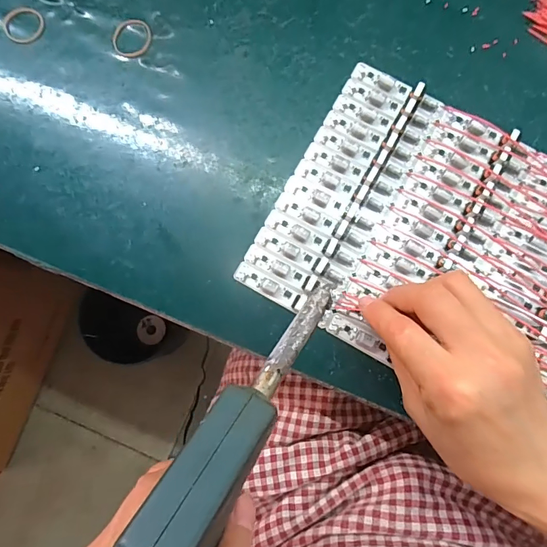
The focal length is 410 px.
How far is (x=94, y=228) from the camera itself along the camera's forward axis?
11.78 inches

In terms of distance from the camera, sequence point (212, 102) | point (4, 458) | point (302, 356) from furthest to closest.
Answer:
point (4, 458), point (212, 102), point (302, 356)

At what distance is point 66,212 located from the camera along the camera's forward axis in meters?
0.30

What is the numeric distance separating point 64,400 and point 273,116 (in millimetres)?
928

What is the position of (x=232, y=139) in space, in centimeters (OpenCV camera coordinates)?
(-3.1, -10.1, 30.6)

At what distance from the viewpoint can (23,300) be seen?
83.6 centimetres

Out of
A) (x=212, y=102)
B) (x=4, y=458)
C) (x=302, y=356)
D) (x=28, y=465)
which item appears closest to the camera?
(x=302, y=356)

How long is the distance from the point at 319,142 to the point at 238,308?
13.8 centimetres

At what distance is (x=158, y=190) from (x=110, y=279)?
0.07m

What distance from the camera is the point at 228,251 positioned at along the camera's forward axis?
29.6cm

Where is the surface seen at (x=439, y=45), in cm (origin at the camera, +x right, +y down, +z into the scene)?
(12.9, -17.8, 31.5)

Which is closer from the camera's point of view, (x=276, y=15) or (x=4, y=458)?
(x=276, y=15)

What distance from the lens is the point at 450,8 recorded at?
318mm

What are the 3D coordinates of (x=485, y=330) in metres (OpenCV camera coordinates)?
(0.109, 0.029, 0.209)

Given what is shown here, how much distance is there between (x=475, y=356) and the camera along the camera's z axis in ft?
0.65

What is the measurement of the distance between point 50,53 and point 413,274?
328 mm

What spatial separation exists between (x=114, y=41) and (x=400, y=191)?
0.25 m

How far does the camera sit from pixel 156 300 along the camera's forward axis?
11.53 inches

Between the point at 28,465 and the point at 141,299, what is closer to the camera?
the point at 141,299

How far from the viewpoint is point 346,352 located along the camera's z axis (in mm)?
284

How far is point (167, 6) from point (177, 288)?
0.742 ft

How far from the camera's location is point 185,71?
0.32 m

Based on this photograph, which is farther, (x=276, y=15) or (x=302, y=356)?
(x=276, y=15)
